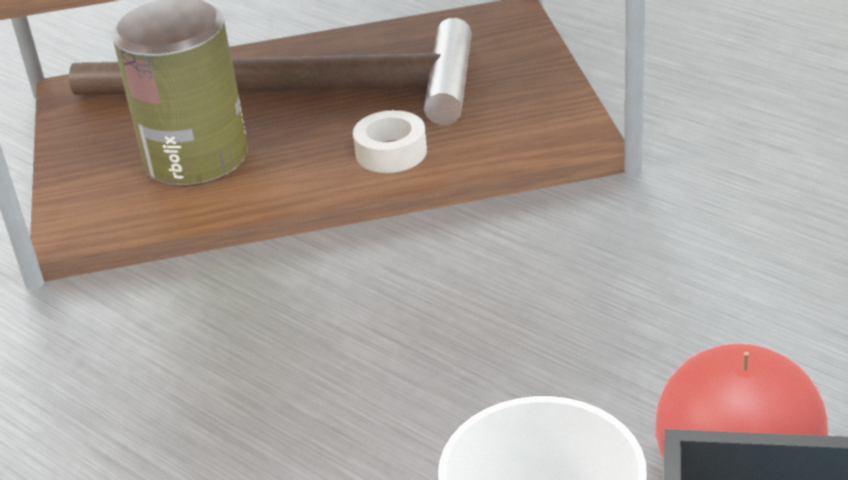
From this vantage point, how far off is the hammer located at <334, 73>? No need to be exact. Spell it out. one hundred one centimetres
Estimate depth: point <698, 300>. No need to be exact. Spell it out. eighty-three centimetres
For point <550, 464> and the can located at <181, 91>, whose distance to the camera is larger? the can located at <181, 91>
